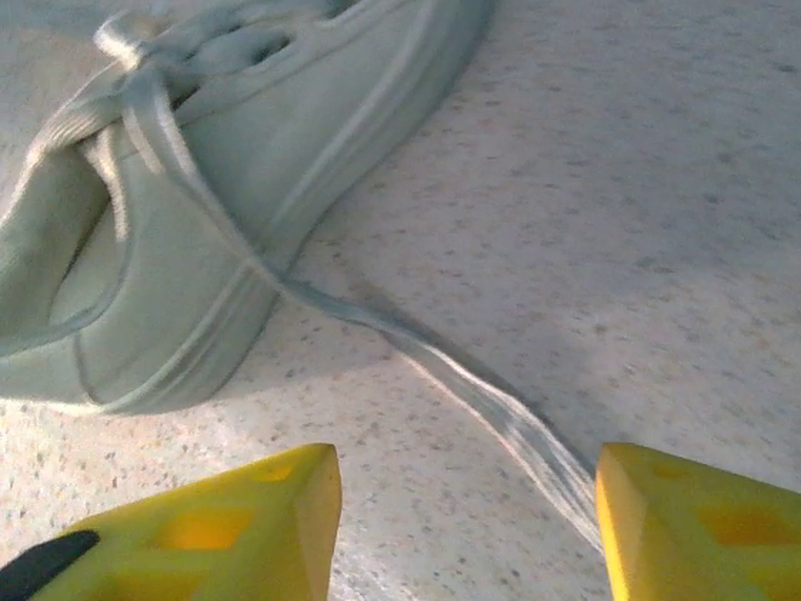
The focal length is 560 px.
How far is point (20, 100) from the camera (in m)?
0.27
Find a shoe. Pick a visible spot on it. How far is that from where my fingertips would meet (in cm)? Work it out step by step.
Where the fingertips would meet: at (467, 471), depth ≈ 9.3 cm
Shoe: at (176, 186), depth ≈ 17.0 cm
Forward = object depth − fingertip depth = 17.0 − 9.3 = 7.7 cm
Right of the fingertips ≈ -8.8 cm
Down from the fingertips ≈ -5.8 cm
Straight-line distance = √(forward² + right² + down²) = √(7.7² + (-8.8)² + (-5.8)²) = 13.1 cm
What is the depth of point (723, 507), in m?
0.07
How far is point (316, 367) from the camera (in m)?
0.23
